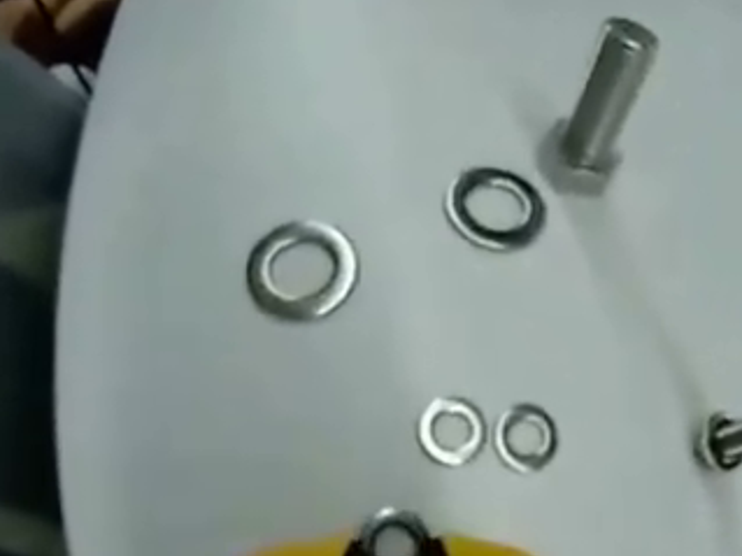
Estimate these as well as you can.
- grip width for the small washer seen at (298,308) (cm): 3.6
